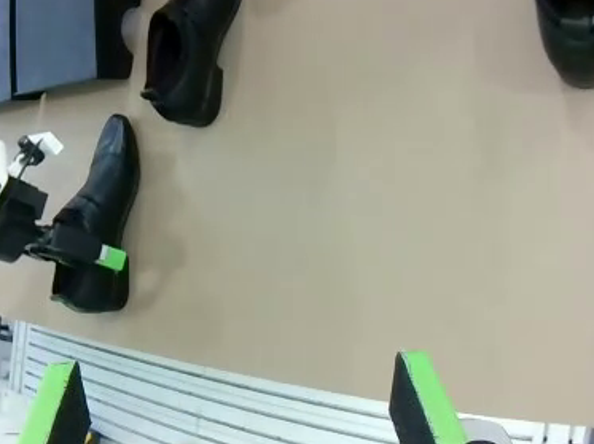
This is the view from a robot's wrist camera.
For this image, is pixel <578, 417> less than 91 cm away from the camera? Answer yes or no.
yes
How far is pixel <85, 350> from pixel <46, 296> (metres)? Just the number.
0.184
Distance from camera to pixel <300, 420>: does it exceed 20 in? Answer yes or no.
yes
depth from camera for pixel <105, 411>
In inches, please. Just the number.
36.6
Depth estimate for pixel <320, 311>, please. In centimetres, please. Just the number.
59.7
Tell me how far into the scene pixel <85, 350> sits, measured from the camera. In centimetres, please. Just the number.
98.1
